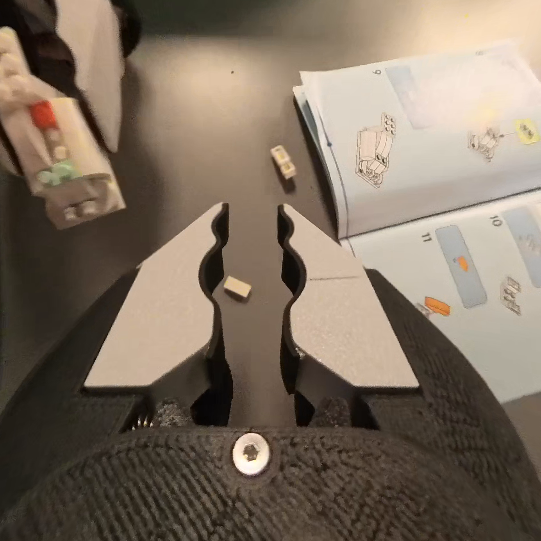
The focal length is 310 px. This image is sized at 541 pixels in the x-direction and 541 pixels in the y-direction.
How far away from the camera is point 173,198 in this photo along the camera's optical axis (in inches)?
8.51

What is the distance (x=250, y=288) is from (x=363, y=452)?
16.3 centimetres

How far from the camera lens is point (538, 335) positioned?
0.738 ft

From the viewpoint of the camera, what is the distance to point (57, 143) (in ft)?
0.391

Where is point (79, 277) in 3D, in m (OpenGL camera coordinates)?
(-0.128, -0.003, -0.205)

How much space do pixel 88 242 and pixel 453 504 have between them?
0.224 meters

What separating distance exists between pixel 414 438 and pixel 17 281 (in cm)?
24.0

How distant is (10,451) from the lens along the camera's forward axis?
0.183 feet

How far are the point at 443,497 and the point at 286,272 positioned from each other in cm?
7.0

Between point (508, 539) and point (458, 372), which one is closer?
point (508, 539)

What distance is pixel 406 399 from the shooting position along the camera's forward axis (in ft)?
0.219

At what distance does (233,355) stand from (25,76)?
17.7 centimetres

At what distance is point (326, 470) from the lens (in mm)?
53

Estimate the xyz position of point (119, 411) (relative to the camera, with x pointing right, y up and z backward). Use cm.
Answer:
(-2.9, -2.6, -6.2)

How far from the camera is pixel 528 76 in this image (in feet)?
0.703

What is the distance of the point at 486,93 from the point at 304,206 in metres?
0.147

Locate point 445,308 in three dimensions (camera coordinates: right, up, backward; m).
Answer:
(0.116, -0.023, -0.221)

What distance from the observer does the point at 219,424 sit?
0.205 metres

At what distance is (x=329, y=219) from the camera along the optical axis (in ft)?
0.736
